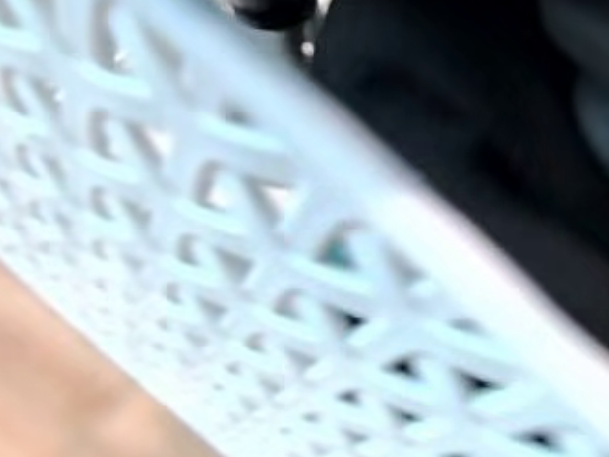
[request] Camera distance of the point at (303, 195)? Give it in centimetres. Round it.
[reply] 11 centimetres.
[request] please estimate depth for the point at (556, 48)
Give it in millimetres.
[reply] 68 millimetres.
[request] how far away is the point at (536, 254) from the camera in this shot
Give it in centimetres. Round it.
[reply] 8 centimetres.
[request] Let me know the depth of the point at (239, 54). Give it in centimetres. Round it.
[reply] 10 centimetres.
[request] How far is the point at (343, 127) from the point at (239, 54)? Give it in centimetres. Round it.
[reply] 2 centimetres.
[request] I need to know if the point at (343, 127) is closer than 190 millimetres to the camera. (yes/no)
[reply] Yes.
